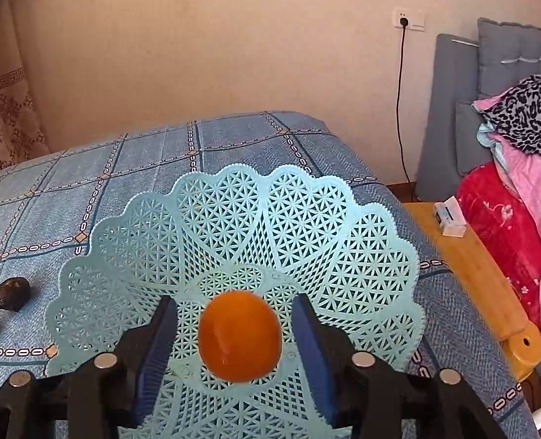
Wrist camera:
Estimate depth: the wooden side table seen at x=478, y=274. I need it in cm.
76.9 cm.

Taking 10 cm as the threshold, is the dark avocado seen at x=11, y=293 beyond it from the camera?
Yep.

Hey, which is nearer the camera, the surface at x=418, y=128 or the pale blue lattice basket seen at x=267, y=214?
The pale blue lattice basket seen at x=267, y=214.

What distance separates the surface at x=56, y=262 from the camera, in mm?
241 mm.

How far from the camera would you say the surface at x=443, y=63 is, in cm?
107.9 cm.

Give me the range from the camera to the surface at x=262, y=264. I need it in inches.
9.1 in.

